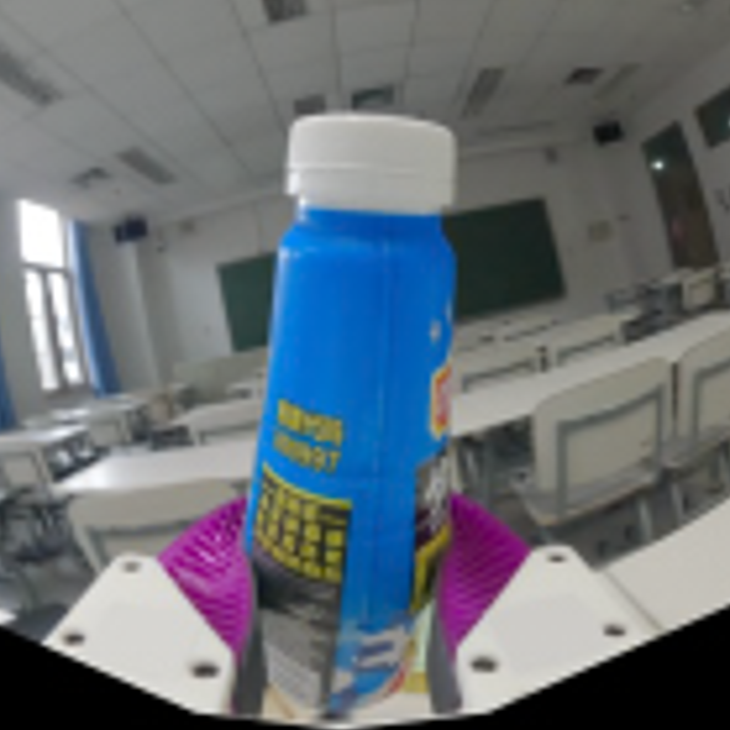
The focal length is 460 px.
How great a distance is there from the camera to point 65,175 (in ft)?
11.402

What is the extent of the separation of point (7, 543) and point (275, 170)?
16.335 feet

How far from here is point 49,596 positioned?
1.644m

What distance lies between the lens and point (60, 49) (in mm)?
1886

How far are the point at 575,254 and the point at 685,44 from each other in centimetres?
356.2

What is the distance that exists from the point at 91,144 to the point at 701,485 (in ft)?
15.551

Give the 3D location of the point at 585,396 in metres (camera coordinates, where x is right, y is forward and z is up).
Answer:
(0.633, 1.215, -0.104)

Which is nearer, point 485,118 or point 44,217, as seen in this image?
point 44,217

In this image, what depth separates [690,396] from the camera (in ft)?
3.857

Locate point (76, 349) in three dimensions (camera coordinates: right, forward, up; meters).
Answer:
(-3.175, 4.366, 0.096)

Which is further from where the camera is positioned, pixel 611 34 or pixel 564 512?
pixel 611 34

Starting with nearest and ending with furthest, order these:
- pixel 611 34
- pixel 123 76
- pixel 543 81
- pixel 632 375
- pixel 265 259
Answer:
pixel 632 375 < pixel 123 76 < pixel 611 34 < pixel 543 81 < pixel 265 259

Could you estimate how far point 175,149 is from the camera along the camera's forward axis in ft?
12.793

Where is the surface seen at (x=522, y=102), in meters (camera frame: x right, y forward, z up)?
(2.031, 4.827, 3.209)

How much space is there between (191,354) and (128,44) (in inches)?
160.06

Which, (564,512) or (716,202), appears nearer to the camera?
(564,512)

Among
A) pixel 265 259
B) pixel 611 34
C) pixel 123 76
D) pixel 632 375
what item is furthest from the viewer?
pixel 265 259

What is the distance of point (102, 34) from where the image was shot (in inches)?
76.87

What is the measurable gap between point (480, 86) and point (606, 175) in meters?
3.172

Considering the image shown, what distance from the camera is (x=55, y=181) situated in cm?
346.4

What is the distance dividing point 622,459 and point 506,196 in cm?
553.8

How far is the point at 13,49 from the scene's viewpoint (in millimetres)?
1621

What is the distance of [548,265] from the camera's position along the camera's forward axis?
6.033 m
